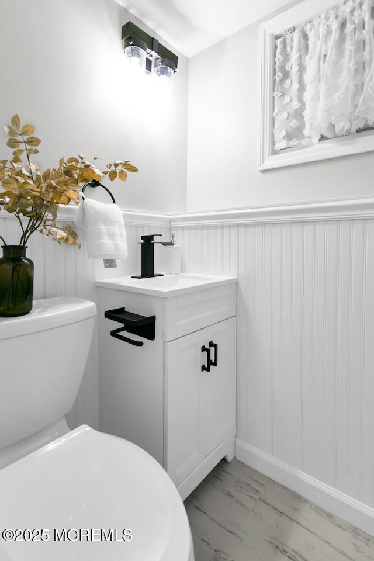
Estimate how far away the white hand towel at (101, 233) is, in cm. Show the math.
Endpoints: (100, 202), (100, 259)
True size ≈ 20.1 cm
Size in pixels = 259 − 202 = 57 px
Focal length ≈ 310 px
Distance from the camera = focal length × true size ÷ size in pixels = 310 × 20.1 ÷ 57 = 109.3 cm
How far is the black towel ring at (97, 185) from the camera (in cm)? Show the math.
Endpoints: (81, 188), (115, 199)
True size ≈ 14.3 cm
Size in pixels = √((115 − 81)² + (199 − 188)²) = 36 px
Distance from the camera = focal length × true size ÷ size in pixels = 310 × 14.3 ÷ 36 = 123.1 cm
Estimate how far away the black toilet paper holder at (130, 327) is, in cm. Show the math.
Endpoints: (104, 316), (155, 330)
True size ≈ 18.3 cm
Size in pixels = √((155 − 104)² + (330 − 316)²) = 53 px
Distance from the camera = focal length × true size ÷ size in pixels = 310 × 18.3 ÷ 53 = 107.0 cm
